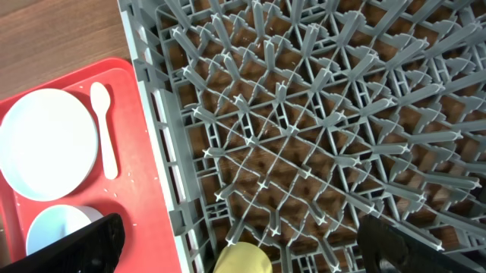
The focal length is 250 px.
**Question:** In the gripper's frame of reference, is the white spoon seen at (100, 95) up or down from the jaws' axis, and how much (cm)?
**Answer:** 3.6 down

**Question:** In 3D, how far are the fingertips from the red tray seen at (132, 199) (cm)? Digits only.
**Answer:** 34.9

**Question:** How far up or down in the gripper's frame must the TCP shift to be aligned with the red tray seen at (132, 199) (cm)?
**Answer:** 18.4 down

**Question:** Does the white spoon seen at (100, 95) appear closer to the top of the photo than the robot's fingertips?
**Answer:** yes

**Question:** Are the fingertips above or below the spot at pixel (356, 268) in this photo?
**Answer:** above

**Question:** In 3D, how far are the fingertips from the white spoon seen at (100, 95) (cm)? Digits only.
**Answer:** 39.6

